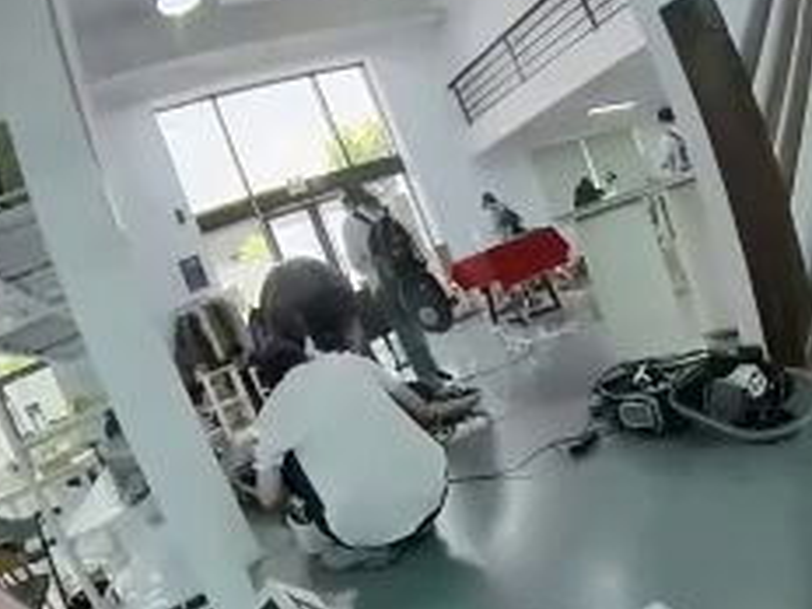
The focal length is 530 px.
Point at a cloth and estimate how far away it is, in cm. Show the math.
Pixel: (372, 463)
Opposite edges: (284, 380), (425, 521)
Apparent size = √((425 − 284)² + (521 − 380)²) = 199 px
Physical size ≈ 54.5 cm
Depth = focal length × physical size / apparent size = 530 × 54.5 / 199 = 145.2 cm
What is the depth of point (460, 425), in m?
2.498
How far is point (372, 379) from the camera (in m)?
1.529
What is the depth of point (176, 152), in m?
6.576
